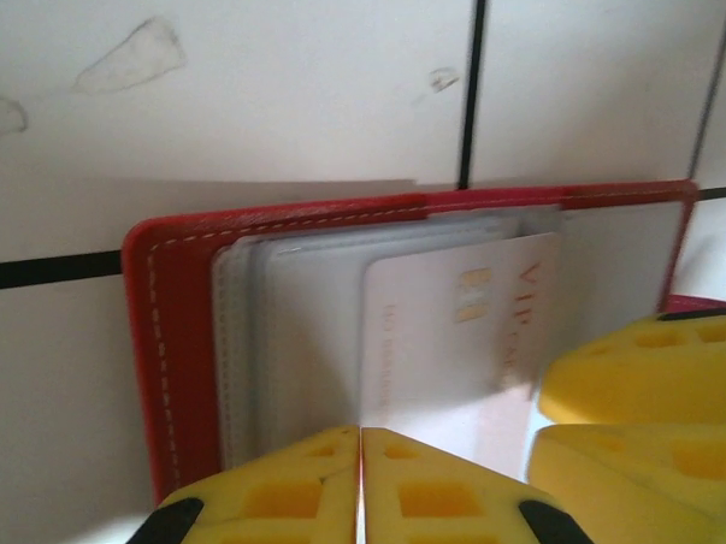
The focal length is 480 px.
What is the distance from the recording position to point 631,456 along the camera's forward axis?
0.264ft

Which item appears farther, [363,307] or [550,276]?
[550,276]

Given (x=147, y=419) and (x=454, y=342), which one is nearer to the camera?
(x=147, y=419)

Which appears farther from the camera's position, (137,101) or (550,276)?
(550,276)

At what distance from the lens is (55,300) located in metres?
0.070

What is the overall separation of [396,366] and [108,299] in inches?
2.14

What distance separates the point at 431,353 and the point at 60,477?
71 millimetres

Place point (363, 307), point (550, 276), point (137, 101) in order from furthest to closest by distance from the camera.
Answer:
point (550, 276) > point (363, 307) > point (137, 101)

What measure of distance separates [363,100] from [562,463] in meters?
0.077

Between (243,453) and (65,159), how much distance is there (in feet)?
0.185

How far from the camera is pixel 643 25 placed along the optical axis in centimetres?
12.3

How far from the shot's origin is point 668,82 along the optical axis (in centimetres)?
13.5

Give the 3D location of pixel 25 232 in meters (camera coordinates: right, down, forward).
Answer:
(-0.048, -0.006, 0.066)

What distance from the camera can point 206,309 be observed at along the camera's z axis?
76 millimetres

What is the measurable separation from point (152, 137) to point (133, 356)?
36 mm

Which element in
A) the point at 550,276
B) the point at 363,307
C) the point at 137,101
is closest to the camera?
the point at 137,101

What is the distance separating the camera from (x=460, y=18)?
3.68 inches

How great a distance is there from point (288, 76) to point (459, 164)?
43 mm

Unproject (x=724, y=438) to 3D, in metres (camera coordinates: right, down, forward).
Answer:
(0.060, 0.028, 0.079)

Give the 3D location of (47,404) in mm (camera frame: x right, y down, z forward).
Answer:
(-50, 21, 74)

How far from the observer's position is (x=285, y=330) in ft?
0.270

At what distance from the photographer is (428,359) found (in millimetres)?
101

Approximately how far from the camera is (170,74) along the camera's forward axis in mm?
70
